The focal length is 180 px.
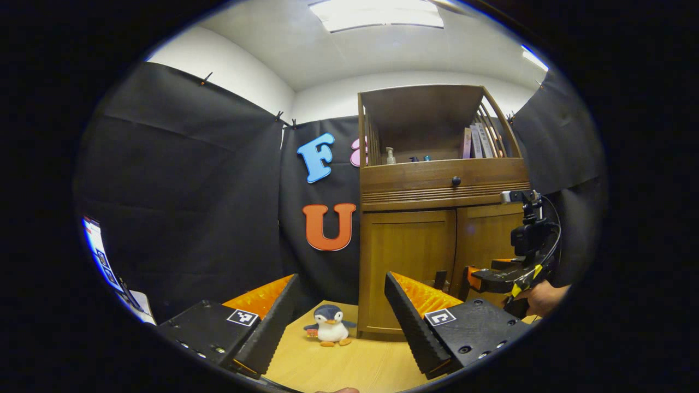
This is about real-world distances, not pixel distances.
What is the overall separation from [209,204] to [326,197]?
1.945 feet

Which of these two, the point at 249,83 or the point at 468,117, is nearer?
the point at 468,117

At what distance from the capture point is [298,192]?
945 mm

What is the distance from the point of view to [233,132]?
70.0 centimetres

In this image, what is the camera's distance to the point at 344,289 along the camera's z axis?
83.8 centimetres

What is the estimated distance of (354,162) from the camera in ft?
3.093

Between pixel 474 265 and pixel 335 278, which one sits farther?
pixel 335 278

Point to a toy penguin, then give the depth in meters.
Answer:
[330, 326], 0.402 meters

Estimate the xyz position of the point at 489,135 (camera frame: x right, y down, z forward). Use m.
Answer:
(0.617, -0.311, 0.525)

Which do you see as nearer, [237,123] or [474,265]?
[474,265]

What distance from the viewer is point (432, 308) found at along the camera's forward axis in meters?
0.077

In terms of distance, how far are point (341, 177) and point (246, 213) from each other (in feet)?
1.749

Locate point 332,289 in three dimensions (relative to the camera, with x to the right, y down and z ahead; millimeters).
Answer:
(-87, 579, 853)

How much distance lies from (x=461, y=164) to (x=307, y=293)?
104.2 cm

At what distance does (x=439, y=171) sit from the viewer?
1.399 ft

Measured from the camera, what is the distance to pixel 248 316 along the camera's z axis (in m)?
0.062

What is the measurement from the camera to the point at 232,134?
0.694m

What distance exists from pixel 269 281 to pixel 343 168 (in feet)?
2.589
